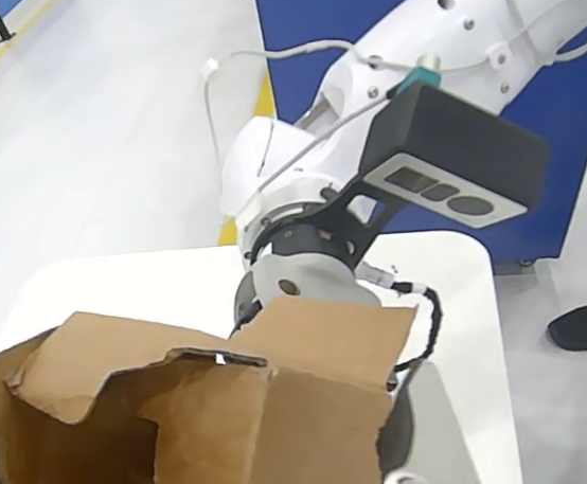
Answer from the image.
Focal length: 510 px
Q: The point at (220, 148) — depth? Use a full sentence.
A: The estimated depth of the point at (220, 148) from the camera is 2.16 m.
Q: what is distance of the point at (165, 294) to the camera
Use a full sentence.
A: The photo places the point at (165, 294) at a depth of 0.61 m.
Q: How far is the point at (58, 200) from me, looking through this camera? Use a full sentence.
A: The distance from the camera to the point at (58, 200) comes out to 2.10 m.
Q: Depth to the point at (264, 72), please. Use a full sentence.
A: In camera coordinates, the point at (264, 72) has a depth of 2.58 m.
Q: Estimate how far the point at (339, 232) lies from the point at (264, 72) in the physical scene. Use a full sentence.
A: Taking depth into account, the point at (264, 72) and the point at (339, 232) are 2.41 m apart.
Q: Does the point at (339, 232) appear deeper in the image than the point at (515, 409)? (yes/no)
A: no
